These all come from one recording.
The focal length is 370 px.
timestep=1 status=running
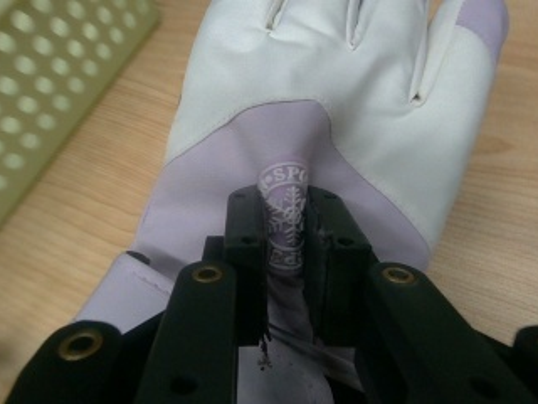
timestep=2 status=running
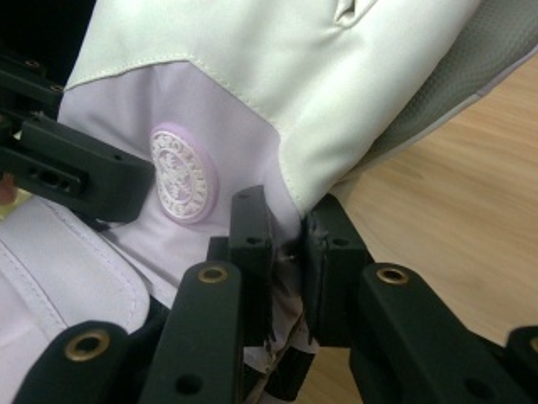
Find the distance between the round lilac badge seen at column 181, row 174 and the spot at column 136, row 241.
The distance from the round lilac badge seen at column 181, row 174 to the spot at column 136, row 241 is 0.02 metres.
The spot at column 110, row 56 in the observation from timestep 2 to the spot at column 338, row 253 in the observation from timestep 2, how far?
The 3D distance between the spot at column 110, row 56 in the observation from timestep 2 and the spot at column 338, row 253 in the observation from timestep 2 comes to 0.08 metres.
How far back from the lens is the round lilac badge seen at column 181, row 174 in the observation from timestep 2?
The round lilac badge seen at column 181, row 174 in the observation from timestep 2 is at a depth of 0.09 metres.
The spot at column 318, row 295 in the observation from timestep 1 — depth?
The spot at column 318, row 295 in the observation from timestep 1 has a depth from the camera of 0.08 metres.
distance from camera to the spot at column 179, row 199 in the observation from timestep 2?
From the lens, the spot at column 179, row 199 in the observation from timestep 2 is about 0.10 metres away.
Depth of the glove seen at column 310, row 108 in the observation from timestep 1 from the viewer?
The distance between the lens and the glove seen at column 310, row 108 in the observation from timestep 1 is 0.11 metres.
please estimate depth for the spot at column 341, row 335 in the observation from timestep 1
The spot at column 341, row 335 in the observation from timestep 1 appears at a camera distance of 0.08 metres.
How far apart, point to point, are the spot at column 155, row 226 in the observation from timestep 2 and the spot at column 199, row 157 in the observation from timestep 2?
The spot at column 155, row 226 in the observation from timestep 2 and the spot at column 199, row 157 in the observation from timestep 2 are 0.02 metres apart.
